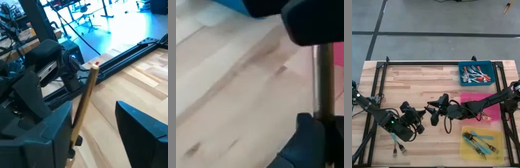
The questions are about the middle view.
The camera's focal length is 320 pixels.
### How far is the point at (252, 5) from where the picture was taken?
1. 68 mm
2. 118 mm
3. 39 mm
2

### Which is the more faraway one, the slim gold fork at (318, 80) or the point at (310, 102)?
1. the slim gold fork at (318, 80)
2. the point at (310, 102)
2

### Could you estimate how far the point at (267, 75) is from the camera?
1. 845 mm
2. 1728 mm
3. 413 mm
3

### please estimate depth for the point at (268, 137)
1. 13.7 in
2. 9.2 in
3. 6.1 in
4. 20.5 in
1

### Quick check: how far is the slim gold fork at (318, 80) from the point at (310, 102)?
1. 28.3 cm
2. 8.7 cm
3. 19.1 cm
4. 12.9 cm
1

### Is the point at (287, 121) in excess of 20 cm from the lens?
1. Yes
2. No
1

